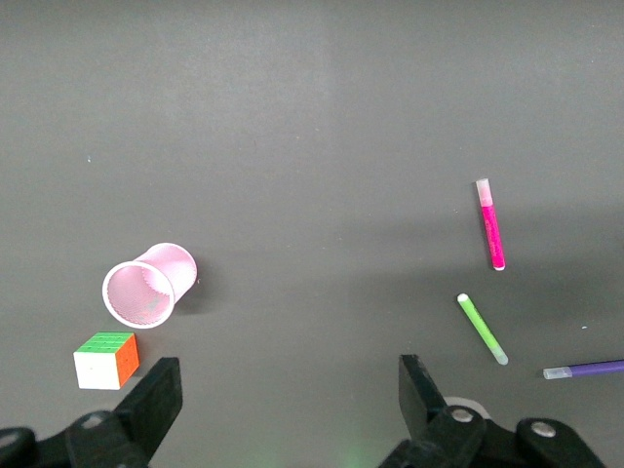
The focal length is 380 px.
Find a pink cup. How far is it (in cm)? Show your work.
Pixel: (141, 290)
Opposite edges: (109, 310), (195, 264)
Apparent span = √((195 - 109)² + (310 - 264)²) = 98 px
Actual span ≈ 12.6 cm
Distance = focal length × actual span / apparent span = 380 × 12.6 / 98 = 48.9 cm
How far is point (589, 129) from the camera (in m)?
0.48
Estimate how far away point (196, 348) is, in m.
0.59
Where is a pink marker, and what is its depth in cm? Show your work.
Pixel: (486, 200)
Opposite edges: (481, 180), (500, 270)
Apparent span = √((500 - 481)² + (270 - 180)²) = 92 px
Actual span ≈ 13.0 cm
Distance = focal length × actual span / apparent span = 380 × 13.0 / 92 = 53.7 cm
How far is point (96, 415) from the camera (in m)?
0.10
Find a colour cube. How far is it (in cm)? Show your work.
Pixel: (107, 360)
Opposite edges: (106, 331), (106, 388)
Apparent span = 388 - 331 = 57 px
Actual span ≈ 8.5 cm
Distance = focal length × actual span / apparent span = 380 × 8.5 / 57 = 56.7 cm
